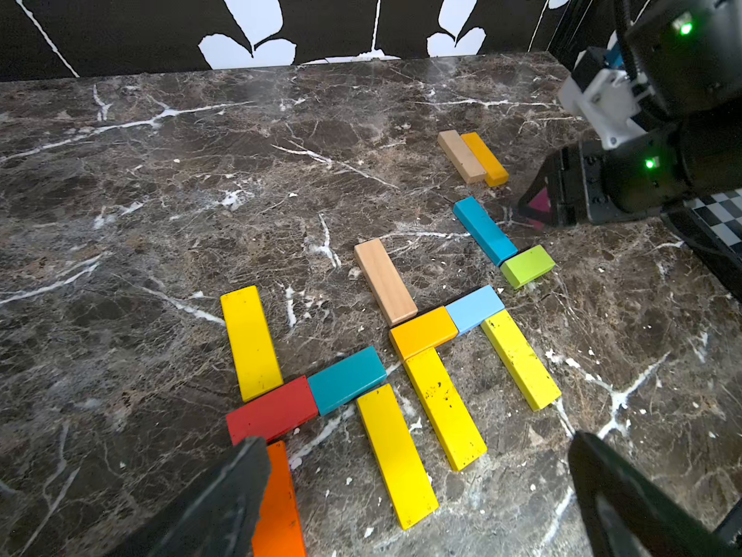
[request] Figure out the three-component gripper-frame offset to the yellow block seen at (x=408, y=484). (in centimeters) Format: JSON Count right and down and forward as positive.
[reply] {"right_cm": -0.4, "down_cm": 14.7, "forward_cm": 7.6}
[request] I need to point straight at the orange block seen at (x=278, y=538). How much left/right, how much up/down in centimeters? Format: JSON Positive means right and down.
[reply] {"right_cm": -8.8, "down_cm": 14.8}
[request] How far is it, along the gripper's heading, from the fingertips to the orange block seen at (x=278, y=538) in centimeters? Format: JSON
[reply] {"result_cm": 4.4}
